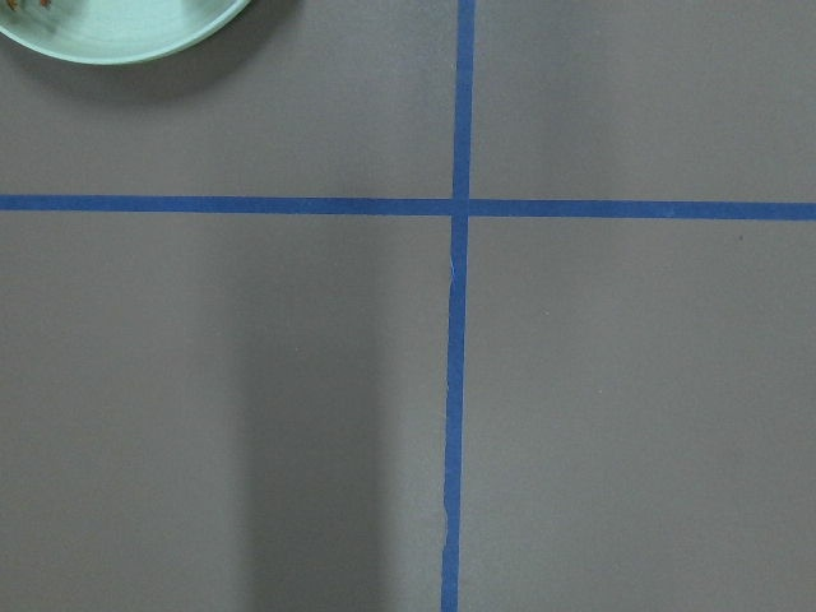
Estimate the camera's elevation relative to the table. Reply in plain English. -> It's 362 millimeters up.
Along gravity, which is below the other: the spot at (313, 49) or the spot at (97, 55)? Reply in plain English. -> It's the spot at (313, 49).
